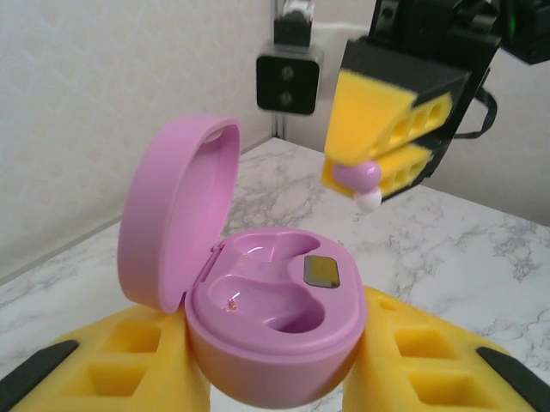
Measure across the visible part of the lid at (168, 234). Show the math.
Physical span ≈ 4.2 cm
Edge pixels: (149, 305), (203, 115)
Apparent span = √((203 - 149)² + (305 - 115)²) = 198 px
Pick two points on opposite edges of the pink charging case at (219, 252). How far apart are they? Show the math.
Physical span ≈ 6.1 cm
Edge pixels: (142, 161), (333, 388)
Apparent span = √((333 - 142)² + (388 - 161)²) = 297 px
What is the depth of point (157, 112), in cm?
63.9
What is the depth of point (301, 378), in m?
0.065
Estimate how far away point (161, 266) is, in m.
0.064
